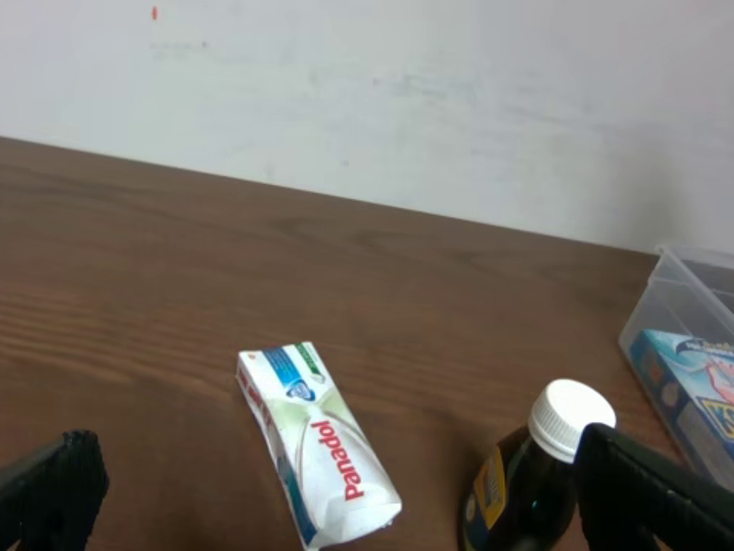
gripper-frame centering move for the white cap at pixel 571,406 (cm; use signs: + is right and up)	(+10, -7)
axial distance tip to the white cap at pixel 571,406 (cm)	9
